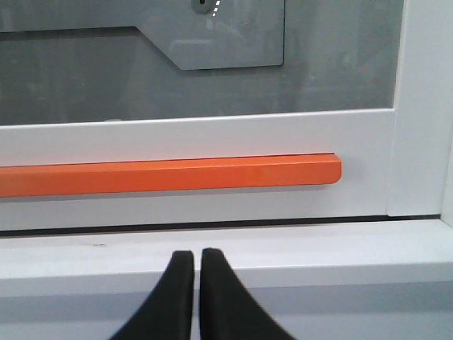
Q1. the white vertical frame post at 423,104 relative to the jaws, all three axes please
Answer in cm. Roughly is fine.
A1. 20 cm to the right, 1 cm up and 24 cm forward.

